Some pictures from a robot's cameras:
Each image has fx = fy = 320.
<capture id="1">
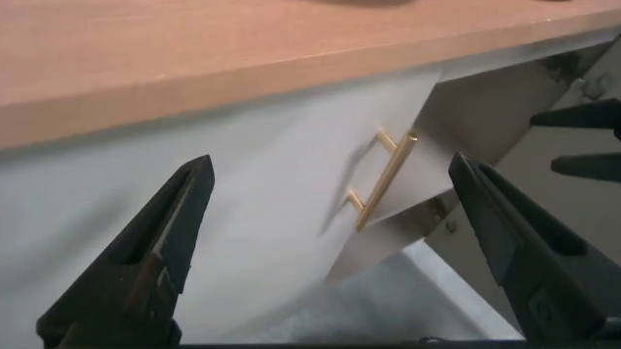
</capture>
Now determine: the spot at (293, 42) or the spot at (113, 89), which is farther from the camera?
spot at (293, 42)
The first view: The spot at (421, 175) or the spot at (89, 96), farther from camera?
spot at (421, 175)
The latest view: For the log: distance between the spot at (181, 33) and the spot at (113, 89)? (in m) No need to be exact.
0.05
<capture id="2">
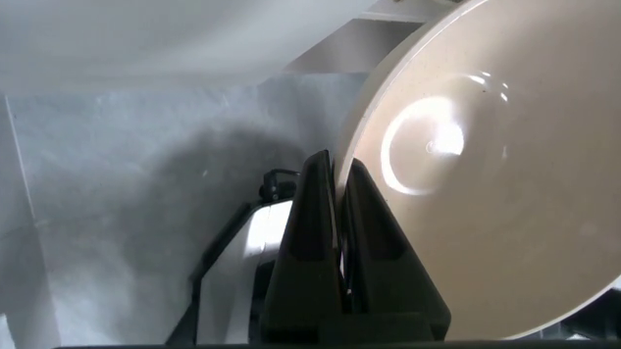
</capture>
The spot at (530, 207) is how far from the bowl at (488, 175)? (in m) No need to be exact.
0.03
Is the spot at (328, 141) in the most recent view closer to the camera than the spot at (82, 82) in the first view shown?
No
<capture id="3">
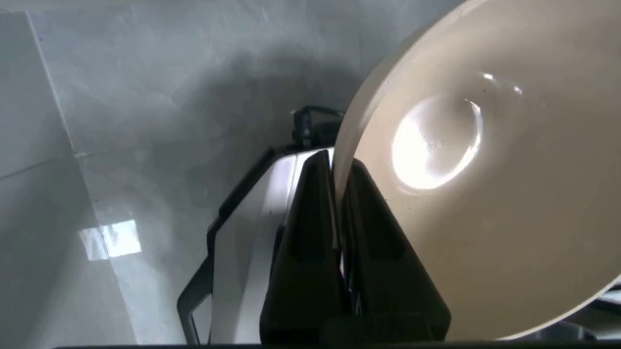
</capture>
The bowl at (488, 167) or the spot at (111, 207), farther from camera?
spot at (111, 207)
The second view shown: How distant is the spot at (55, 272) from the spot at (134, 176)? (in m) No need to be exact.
0.23
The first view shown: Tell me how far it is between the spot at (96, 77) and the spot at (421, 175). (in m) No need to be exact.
0.60
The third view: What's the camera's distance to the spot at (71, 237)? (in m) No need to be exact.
0.54
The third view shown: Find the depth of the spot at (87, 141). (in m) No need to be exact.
0.58
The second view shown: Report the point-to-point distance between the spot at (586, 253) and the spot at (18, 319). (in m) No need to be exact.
0.70
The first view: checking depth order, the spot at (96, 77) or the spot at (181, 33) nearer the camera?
spot at (96, 77)
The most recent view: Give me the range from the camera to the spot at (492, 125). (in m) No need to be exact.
0.17
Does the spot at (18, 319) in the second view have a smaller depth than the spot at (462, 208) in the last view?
No
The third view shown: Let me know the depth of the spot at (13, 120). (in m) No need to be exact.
0.45
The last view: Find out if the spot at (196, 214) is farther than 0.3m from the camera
Yes
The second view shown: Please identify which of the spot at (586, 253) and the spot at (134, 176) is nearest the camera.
spot at (586, 253)
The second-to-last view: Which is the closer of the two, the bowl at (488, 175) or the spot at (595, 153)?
spot at (595, 153)
